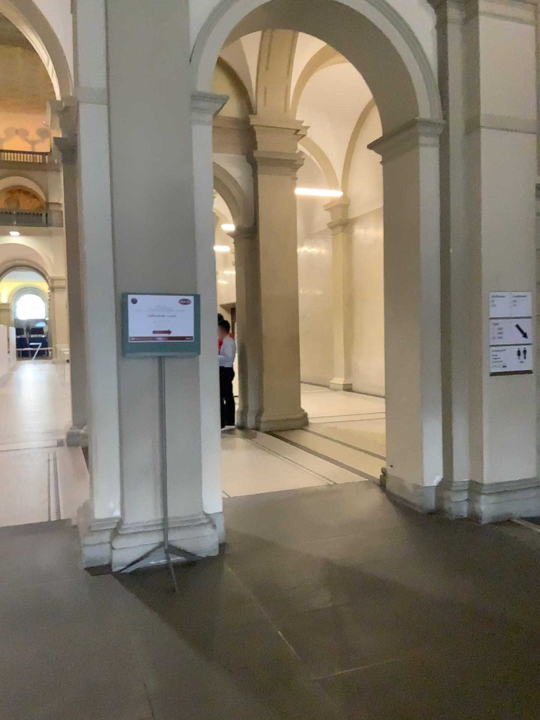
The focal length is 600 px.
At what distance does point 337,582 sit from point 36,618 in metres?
1.71

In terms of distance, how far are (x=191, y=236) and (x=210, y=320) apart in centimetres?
60

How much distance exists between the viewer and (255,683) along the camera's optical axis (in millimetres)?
2650

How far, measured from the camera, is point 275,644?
2.96 metres

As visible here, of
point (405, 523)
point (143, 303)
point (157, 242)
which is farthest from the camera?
point (405, 523)

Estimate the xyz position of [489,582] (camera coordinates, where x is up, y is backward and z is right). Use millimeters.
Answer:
(-1371, -3592, 1315)

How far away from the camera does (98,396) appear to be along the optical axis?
4.22 metres

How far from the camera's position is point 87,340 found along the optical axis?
14.0 feet

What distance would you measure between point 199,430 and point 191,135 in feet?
6.77

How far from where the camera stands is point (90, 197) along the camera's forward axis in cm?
412

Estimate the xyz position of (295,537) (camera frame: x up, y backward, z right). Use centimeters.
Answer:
(-135, -440, 19)

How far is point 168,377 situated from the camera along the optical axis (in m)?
4.12

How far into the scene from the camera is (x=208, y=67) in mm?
4266

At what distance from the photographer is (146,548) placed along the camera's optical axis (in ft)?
13.1

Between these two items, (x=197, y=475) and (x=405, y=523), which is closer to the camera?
(x=197, y=475)

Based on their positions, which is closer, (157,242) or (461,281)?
(157,242)

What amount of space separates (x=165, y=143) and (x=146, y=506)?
2.46 metres

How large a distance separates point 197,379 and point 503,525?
257 centimetres

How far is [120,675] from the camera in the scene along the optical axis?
107 inches

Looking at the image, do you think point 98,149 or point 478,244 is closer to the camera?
point 98,149

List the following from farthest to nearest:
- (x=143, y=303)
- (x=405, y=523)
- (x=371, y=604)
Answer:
1. (x=405, y=523)
2. (x=143, y=303)
3. (x=371, y=604)

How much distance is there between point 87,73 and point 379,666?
3.98 m

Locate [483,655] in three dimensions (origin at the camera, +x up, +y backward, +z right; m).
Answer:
(-1.42, -2.82, 1.01)
